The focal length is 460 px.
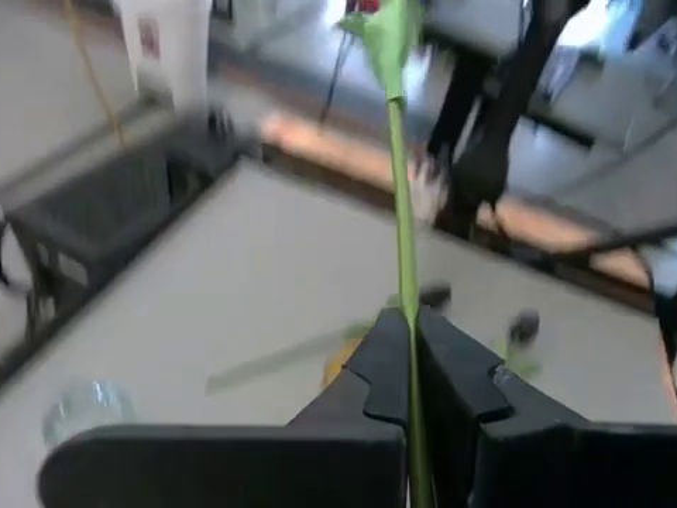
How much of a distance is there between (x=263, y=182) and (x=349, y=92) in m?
2.32

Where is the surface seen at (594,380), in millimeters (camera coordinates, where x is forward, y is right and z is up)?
(574, 335, -165)

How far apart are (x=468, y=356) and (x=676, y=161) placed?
4.04m

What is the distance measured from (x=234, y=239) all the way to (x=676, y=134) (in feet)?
13.91

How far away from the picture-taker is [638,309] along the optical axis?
0.68 meters

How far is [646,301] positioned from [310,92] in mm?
2407

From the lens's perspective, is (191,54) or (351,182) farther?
(191,54)

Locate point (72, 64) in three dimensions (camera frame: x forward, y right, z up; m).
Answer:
(2.518, -1.417, 1.014)

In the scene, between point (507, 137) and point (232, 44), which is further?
point (232, 44)

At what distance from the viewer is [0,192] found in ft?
5.84

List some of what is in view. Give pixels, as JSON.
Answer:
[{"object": "stem", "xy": [402, 212]}]

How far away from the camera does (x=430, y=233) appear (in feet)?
2.35

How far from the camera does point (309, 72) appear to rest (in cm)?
293.8

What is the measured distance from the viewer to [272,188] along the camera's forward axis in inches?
28.29

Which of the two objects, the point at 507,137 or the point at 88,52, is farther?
the point at 88,52

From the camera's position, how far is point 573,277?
0.70 m

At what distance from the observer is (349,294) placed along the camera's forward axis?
59.8 centimetres

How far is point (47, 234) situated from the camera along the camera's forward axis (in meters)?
0.94
